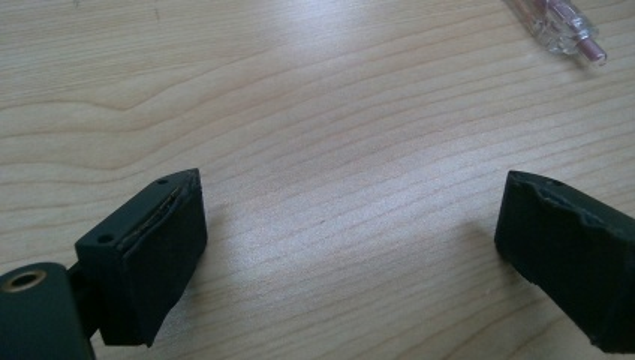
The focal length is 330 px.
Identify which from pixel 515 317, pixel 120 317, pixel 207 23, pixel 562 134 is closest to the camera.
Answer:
pixel 120 317

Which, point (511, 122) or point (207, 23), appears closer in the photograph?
point (511, 122)

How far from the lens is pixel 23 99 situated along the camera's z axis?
122 mm

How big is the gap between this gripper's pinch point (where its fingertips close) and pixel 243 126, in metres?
0.045

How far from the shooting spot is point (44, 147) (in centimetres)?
11.3

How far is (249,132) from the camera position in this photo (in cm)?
11.5

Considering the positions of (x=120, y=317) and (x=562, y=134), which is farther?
(x=562, y=134)

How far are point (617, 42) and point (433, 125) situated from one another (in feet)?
0.298

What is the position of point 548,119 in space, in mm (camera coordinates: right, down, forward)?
(84, -22, 117)

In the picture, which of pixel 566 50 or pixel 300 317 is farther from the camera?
pixel 566 50

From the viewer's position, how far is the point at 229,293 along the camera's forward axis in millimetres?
93

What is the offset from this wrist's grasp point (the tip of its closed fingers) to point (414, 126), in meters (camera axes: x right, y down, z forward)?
(0.025, -0.027, 0.002)

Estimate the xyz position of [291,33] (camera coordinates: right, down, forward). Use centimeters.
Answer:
(-1.1, -6.1, 13.6)

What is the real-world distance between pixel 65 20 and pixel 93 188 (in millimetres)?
88

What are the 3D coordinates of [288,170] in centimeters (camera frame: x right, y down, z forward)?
(-1.0, -0.3, 10.9)

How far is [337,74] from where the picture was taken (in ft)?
0.415

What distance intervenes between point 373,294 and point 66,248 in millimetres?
93

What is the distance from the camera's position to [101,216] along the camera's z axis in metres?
0.102

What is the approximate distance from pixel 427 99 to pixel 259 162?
0.216 ft

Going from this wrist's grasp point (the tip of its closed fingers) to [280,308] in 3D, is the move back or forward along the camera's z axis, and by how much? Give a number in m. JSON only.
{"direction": "back", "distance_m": 0.022}

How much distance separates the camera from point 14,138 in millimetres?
114

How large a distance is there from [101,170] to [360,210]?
88 millimetres

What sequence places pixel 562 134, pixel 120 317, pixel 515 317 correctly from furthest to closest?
pixel 562 134
pixel 515 317
pixel 120 317

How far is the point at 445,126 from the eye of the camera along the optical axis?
0.380 feet

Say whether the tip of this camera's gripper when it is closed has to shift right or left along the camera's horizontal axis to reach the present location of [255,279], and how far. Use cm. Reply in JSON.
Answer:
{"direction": "left", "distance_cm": 2.8}

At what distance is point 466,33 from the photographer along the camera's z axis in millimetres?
136

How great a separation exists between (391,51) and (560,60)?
6.7 cm
